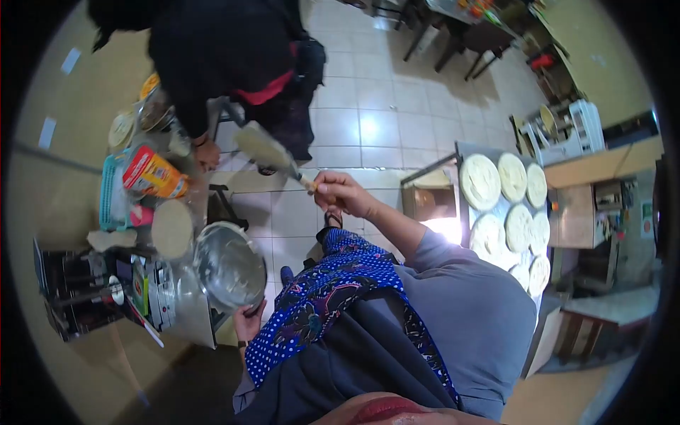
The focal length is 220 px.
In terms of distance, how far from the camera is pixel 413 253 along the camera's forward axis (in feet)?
1.33

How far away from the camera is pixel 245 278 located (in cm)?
60.0

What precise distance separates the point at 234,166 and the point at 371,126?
3.370ft

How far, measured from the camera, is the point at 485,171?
658 millimetres

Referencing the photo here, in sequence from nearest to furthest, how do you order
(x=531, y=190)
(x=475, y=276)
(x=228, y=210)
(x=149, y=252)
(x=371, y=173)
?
(x=475, y=276)
(x=149, y=252)
(x=531, y=190)
(x=228, y=210)
(x=371, y=173)

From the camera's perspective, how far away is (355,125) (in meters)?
1.49

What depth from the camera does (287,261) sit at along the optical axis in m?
1.37

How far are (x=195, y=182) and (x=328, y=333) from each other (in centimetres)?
67.2

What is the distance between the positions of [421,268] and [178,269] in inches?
30.75

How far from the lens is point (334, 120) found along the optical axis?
1.49 metres

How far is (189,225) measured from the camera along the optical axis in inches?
23.59

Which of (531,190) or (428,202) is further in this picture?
(428,202)

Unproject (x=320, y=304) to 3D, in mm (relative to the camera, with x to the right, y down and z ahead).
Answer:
(-23, 112, 240)

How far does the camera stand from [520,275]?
679mm

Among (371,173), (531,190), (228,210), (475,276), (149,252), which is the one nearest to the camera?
(475,276)

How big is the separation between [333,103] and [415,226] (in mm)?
1401

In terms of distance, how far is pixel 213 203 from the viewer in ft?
4.41

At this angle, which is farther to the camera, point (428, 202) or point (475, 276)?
point (428, 202)

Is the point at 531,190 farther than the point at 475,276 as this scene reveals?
Yes

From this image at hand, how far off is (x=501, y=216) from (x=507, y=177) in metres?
0.16

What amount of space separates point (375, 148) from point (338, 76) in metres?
0.73

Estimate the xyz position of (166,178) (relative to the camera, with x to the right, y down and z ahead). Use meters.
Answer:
(-0.529, -0.095, 0.502)

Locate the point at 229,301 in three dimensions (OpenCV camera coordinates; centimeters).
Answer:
(-33.3, 28.0, 55.7)
